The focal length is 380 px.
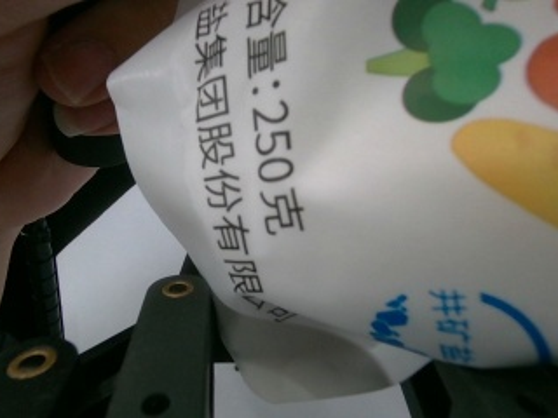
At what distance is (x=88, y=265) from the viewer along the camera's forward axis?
1.137ft

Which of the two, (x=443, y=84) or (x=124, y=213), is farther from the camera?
(x=124, y=213)

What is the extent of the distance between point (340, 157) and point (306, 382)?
0.050 meters

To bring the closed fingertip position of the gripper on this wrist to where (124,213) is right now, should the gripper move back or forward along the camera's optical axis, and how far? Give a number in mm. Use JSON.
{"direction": "forward", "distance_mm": 268}

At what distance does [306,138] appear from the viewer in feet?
0.169

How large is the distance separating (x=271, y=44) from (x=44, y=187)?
0.106 metres

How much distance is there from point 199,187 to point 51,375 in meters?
0.039

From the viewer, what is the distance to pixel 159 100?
63mm

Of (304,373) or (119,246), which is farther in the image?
(119,246)

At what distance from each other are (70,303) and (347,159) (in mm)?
340

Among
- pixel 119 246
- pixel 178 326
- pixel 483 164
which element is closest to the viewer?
pixel 483 164

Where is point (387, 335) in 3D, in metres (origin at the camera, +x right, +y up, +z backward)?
(0.017, -0.019, -0.059)

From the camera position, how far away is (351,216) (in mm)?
51

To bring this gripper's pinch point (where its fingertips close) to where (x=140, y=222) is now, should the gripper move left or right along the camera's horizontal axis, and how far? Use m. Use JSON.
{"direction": "left", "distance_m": 0.133}

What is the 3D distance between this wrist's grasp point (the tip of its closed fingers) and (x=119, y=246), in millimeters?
274

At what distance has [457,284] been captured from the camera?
50 mm

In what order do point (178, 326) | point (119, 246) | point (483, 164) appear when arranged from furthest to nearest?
point (119, 246) > point (178, 326) > point (483, 164)

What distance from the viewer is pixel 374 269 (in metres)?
0.053

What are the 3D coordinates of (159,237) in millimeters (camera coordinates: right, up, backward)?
(-100, -24, -313)

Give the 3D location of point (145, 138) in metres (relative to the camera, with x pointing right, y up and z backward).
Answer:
(-0.024, 0.013, -0.067)

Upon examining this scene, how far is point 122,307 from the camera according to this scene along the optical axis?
27.6 centimetres

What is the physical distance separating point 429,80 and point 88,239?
40.6cm

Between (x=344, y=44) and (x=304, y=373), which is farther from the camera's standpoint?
(x=304, y=373)

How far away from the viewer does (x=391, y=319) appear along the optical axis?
57mm

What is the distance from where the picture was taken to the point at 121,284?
298mm

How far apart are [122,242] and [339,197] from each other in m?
0.328

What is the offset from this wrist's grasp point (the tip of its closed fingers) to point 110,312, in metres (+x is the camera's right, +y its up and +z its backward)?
(-0.130, -0.072, -0.167)
